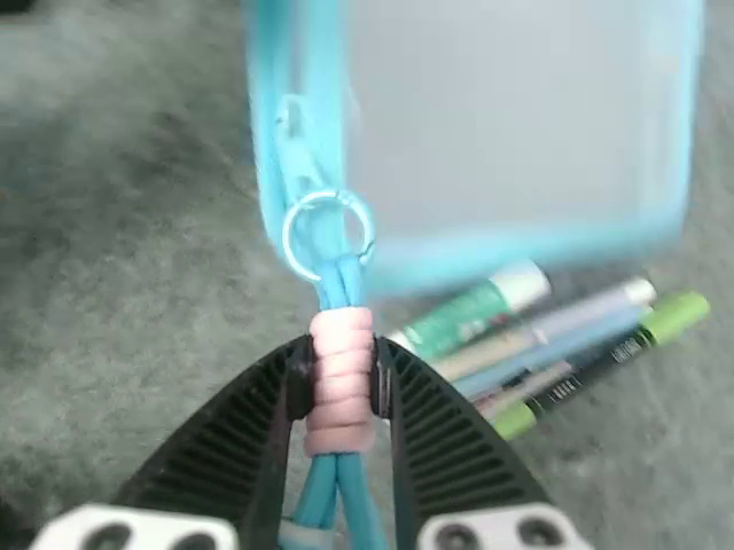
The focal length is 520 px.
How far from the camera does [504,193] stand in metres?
0.26

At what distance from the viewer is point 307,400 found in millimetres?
123

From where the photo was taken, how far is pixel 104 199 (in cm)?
22.8

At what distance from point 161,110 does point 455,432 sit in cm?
20.1

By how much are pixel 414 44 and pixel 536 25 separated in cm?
6.4

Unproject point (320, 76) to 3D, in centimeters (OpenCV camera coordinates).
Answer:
(-2.6, -9.1, 23.7)

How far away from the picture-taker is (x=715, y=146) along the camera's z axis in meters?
0.28

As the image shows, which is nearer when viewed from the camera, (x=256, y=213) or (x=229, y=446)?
(x=229, y=446)

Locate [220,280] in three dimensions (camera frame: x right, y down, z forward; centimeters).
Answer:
(-7.1, 0.2, 23.6)

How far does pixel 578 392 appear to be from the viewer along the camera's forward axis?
262mm

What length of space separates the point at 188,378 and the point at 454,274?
133mm

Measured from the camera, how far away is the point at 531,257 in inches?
10.15

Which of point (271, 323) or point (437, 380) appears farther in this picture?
point (271, 323)

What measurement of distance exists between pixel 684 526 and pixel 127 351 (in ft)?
0.98

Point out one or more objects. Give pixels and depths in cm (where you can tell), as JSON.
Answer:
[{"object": "pouch", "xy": [504, 115], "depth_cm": 25.4}, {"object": "ring", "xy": [327, 234]}]

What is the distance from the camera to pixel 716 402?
279 mm

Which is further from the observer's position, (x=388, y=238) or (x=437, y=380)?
(x=388, y=238)

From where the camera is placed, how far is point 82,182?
0.744ft
